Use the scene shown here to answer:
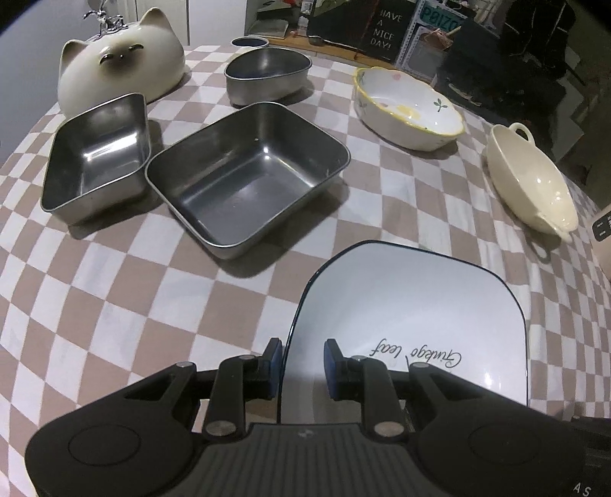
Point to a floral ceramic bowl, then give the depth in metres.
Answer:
[404,107], 0.308 metres

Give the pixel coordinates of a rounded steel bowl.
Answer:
(267, 72)

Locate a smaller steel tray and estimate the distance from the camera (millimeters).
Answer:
(95,152), 212 millimeters

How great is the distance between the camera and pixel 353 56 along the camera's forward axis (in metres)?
1.362

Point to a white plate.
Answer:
(412, 306)

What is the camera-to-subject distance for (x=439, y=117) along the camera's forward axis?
0.976 feet

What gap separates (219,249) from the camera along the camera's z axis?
0.162m

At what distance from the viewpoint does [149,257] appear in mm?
184

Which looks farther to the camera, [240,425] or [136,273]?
[136,273]

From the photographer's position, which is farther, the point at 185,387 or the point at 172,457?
the point at 185,387

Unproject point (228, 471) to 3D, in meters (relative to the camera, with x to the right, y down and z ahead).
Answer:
(-0.015, 0.038, 0.045)

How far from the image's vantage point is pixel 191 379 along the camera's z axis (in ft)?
0.278

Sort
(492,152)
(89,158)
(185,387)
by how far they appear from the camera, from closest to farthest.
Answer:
(185,387) → (89,158) → (492,152)

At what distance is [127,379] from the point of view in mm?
149

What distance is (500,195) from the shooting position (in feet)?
0.902

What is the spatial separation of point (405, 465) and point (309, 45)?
1.992 metres

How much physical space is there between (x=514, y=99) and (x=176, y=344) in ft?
6.118

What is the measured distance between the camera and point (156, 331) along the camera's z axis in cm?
16.5

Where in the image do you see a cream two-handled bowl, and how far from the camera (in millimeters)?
[530,176], 313 millimeters

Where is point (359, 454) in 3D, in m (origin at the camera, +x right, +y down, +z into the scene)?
(0.012, 0.037, 0.051)

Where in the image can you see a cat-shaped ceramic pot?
(122, 57)

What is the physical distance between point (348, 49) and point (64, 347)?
196.2 cm

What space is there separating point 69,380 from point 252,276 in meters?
0.156
